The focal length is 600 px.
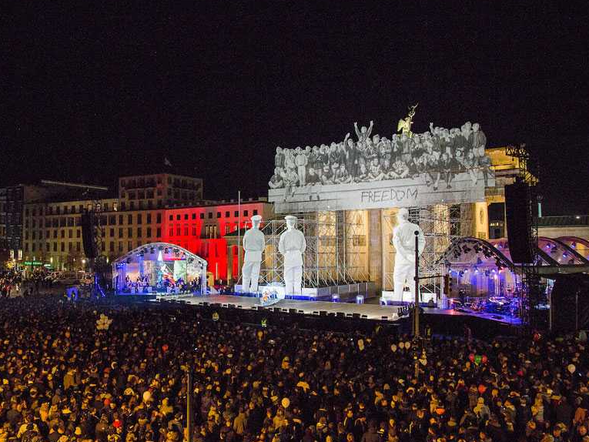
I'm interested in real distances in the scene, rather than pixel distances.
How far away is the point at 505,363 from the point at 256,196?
55.6m

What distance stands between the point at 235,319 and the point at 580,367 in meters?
17.4

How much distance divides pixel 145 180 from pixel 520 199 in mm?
61671

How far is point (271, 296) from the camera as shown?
34.7 metres

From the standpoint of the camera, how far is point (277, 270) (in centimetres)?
4455

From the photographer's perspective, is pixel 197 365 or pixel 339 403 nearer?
pixel 339 403

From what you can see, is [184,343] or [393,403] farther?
[184,343]

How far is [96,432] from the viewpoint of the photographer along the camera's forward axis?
1031 centimetres

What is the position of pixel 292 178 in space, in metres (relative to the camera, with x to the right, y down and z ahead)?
(-0.16, -2.96, 41.28)

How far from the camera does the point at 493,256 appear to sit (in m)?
26.0

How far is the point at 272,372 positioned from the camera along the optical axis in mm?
13661

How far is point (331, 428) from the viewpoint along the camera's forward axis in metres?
9.98

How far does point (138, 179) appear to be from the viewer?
77.3 metres

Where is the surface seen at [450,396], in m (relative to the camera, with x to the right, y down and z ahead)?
(2.97, 3.35, 11.47)

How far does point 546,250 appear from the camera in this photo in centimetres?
2927

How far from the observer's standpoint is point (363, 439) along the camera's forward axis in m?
9.65

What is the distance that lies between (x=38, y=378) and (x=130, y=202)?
6632 centimetres

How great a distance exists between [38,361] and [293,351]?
22.5 feet

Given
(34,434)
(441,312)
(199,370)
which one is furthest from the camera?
(441,312)

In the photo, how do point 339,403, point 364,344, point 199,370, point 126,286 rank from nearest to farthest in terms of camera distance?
point 339,403 → point 199,370 → point 364,344 → point 126,286

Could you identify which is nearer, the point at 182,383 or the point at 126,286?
the point at 182,383

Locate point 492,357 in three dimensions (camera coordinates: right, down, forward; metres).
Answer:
(5.30, 3.67, 16.13)

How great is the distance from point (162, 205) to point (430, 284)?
156ft
